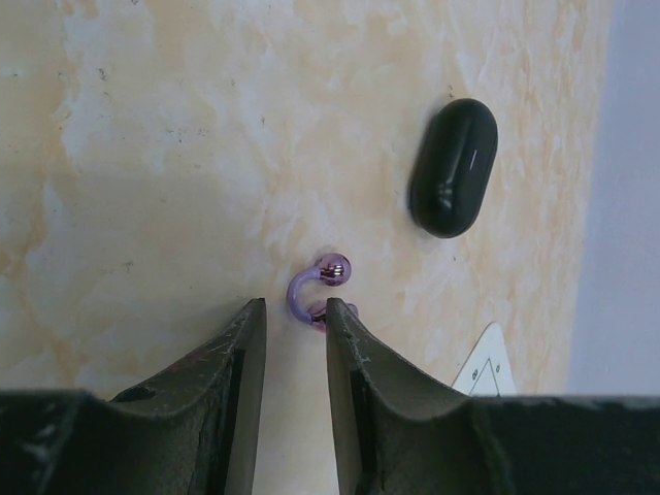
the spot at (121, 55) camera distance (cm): 11.1
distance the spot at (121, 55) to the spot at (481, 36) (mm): 200
